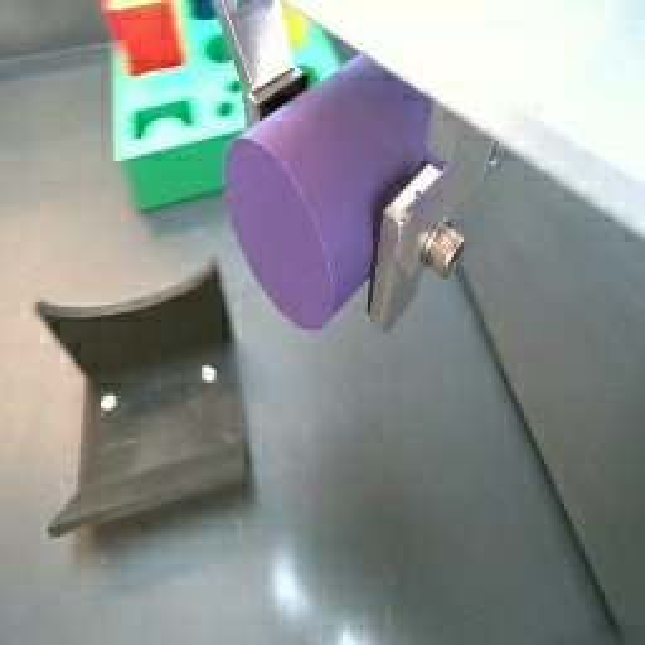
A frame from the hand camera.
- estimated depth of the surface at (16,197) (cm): 41.2
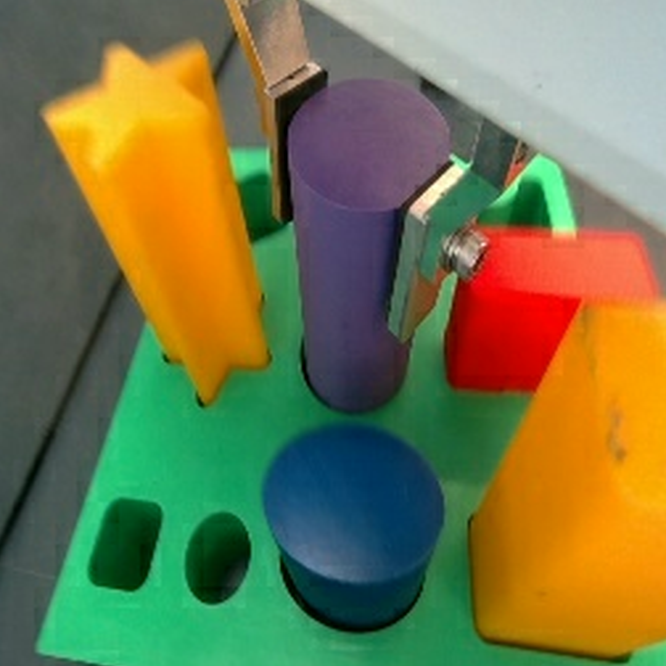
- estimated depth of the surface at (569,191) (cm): 31.5
